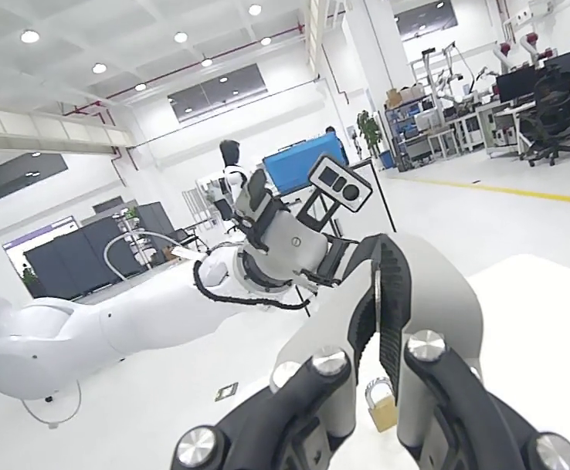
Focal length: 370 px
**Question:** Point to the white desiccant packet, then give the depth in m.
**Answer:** I can't find the white desiccant packet in this picture.

**Question:** From where this photo was taken, how far away is pixel <188, 169>? Tell me briefly.
**Answer:** It's 6.70 meters away.

**Question:** What is the distance between the camera and the silver shackle? Tell me briefly.
**Answer:** Its depth is about 0.40 meters.

